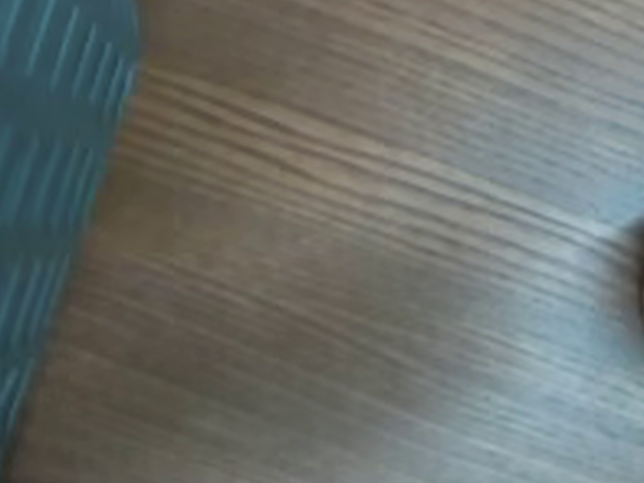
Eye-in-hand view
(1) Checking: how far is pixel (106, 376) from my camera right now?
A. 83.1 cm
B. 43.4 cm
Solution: B.
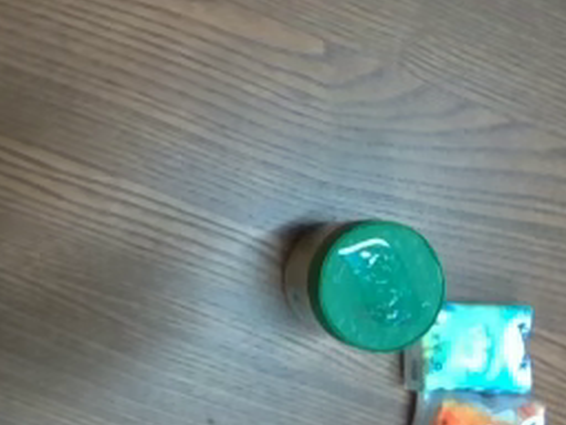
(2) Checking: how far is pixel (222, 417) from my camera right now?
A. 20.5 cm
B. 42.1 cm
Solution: B.
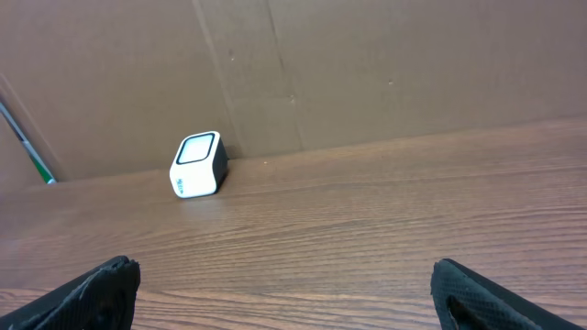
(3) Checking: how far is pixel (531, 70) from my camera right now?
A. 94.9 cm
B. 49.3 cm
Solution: B.
